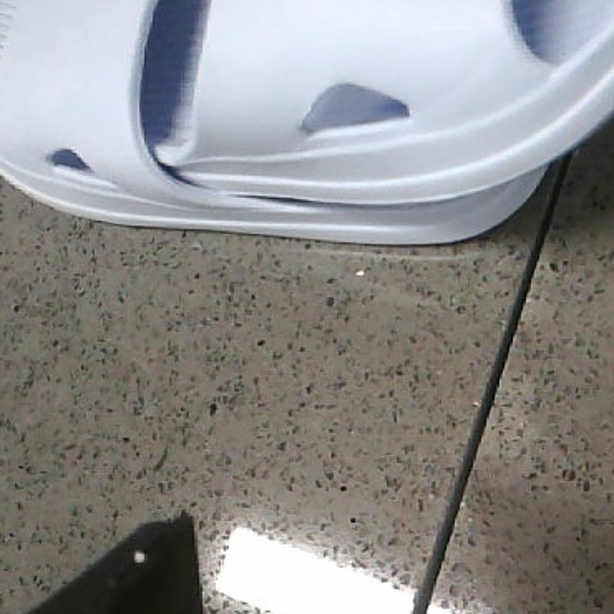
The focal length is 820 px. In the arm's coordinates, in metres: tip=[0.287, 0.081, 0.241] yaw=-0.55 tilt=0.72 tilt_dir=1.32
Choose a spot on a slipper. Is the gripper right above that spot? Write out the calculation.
Slipper: at (141, 98)
Spot straight below the gripper: (560, 598)
Offset right in the image ~ -0.114 m
Offset up in the image ~ 0.154 m
Image right, in the arm's axes = (cos(yaw), sin(yaw)) = (cos(-0.55), sin(-0.55)) = (0.853, -0.523)
Image up, in the arm's axes = (-sin(yaw), cos(yaw)) = (0.523, 0.853)
Move = offset right * image right + offset up * image up = -0.114 * (0.853, -0.523) + 0.154 * (0.523, 0.853) = (-0.017, 0.191) m
Goal = tip + move = (0.287, 0.081) + (-0.017, 0.191) = (0.270, 0.272) m
Distance to move = sqrt((-0.017)**2 + 0.191**2) = 0.192 m
Lined up (within 0.02 m)? 0.192 >= 0.02, so no
